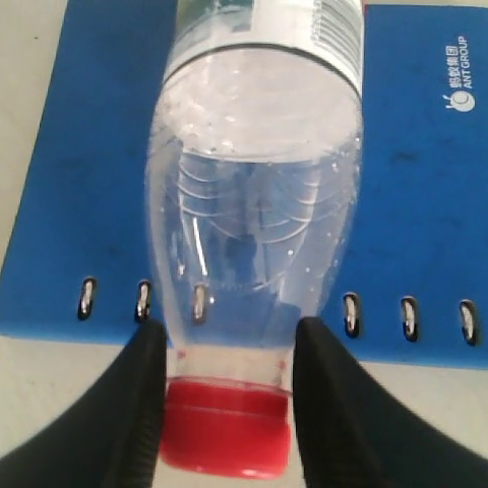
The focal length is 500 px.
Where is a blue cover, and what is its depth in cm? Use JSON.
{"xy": [448, 233], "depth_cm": 17.8}
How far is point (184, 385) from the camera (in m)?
0.087
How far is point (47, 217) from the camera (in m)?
0.181
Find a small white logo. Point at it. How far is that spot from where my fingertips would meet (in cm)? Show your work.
Where the fingertips would meet: pixel (237, 362), depth ≈ 12.0 cm
Small white logo: pixel (462, 101), depth ≈ 19.9 cm
Forward = object depth − fingertip depth = 19.9 − 12.0 = 7.9 cm
Right of the fingertips ≈ 9.0 cm
Down from the fingertips ≈ -8.1 cm
Total distance = √(forward² + right² + down²) = √(7.9² + 9.0² + (-8.1)²) = 14.5 cm
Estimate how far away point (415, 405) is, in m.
0.179
